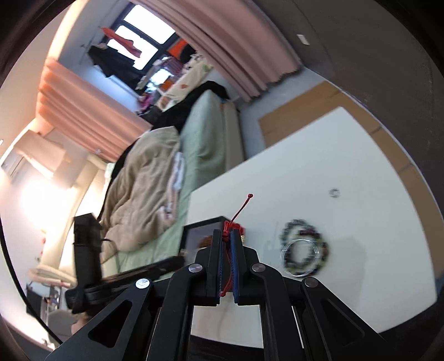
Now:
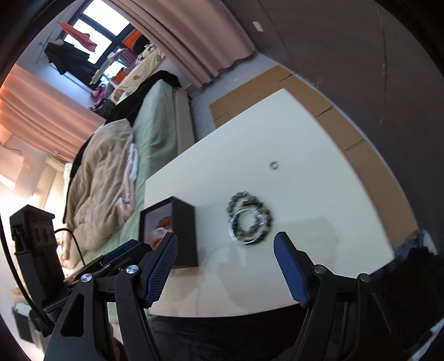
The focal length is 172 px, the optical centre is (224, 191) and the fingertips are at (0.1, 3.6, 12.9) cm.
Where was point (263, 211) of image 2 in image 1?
[320, 243]
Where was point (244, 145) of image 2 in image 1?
[302, 167]
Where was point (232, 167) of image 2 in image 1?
[288, 190]
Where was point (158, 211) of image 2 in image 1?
[203, 228]
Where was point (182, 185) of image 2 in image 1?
[230, 203]
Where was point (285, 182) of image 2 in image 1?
[345, 213]
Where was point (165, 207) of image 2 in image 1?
[212, 225]
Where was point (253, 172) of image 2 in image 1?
[311, 198]
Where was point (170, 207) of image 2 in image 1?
[217, 226]
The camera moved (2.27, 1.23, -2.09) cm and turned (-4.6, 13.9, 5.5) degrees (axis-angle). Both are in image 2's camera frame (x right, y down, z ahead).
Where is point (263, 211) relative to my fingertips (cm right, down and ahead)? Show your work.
Match in image 1: (320, 243)
Lens distortion: too large to triangulate
Estimated depth: about 24.0 cm
Right of the camera: about 5.6 cm
Down from the camera: about 2.9 cm
Offset = (right, down, depth) - fingertips = (5.6, 2.9, 24.0) - (0.1, 3.6, 12.9) = (5.5, -0.7, 11.1) cm
Would closing now pinch that exact spot? no
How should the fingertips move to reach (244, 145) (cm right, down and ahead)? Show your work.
Match in image 1: (302, 167)
Lens distortion: too large to triangulate
Estimated depth: about 30.8 cm
Right of the camera: about 3.7 cm
Down from the camera: about -8.4 cm
Offset = (right, down, depth) - fingertips = (3.7, -8.4, 30.8) - (0.1, 3.6, 12.9) = (3.6, -12.0, 17.9) cm
Would closing now pinch that exact spot? no
